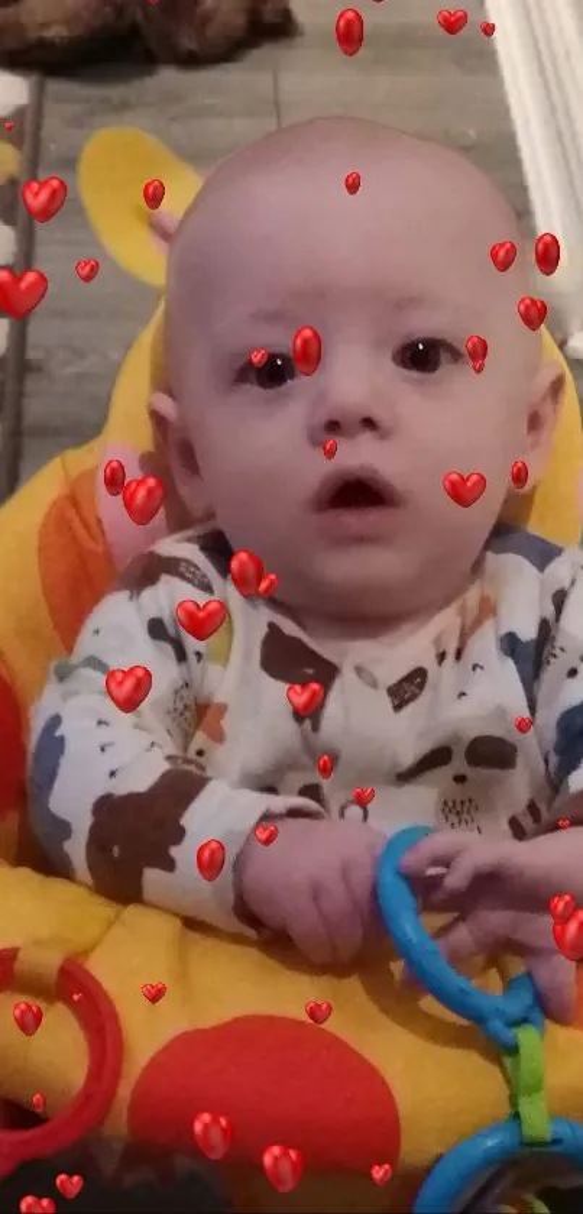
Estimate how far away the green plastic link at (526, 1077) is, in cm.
45.1
